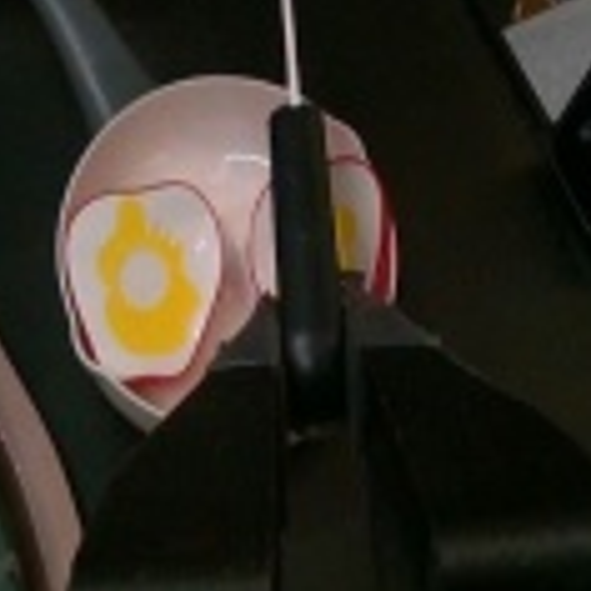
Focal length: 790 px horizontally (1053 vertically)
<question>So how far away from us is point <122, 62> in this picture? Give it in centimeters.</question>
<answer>28.8 centimeters</answer>
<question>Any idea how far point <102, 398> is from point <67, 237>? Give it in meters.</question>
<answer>0.043 meters</answer>
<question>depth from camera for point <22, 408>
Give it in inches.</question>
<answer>9.9 inches</answer>
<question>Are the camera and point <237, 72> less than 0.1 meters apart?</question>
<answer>No</answer>
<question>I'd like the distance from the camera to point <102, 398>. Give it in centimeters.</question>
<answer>27.0 centimeters</answer>
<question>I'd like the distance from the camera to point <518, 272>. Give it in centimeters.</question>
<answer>31.5 centimeters</answer>
